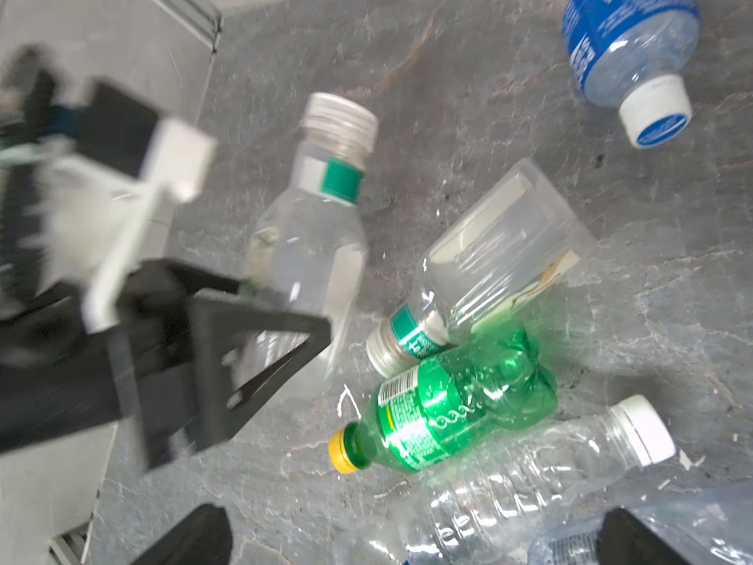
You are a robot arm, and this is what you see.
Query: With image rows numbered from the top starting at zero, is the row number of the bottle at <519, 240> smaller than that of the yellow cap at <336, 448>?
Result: yes
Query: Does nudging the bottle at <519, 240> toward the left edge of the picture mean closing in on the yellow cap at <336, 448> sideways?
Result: yes
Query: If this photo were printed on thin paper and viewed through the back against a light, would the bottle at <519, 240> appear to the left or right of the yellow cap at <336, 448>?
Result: left
